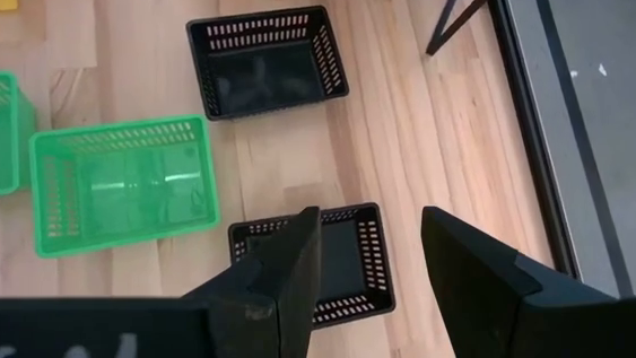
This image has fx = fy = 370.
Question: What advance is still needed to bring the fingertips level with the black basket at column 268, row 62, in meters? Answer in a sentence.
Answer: Along the gripper's pointing direction, the black basket at column 268, row 62 lies ahead of the fingertips by 0.367 meters.

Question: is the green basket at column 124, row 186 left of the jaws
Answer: Yes

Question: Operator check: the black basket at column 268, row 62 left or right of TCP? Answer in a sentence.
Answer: With respect to the fingers, the black basket at column 268, row 62 is located on the left.

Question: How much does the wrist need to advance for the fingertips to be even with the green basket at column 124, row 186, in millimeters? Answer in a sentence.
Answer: Depth-wise, along the approach, the green basket at column 124, row 186 lies in front of the fingers by 252 millimeters.

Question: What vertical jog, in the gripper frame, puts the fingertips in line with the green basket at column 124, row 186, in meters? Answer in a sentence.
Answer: The up/down move of the end effector in its own frame that lines it up with the green basket at column 124, row 186 is 0.108 meters down.

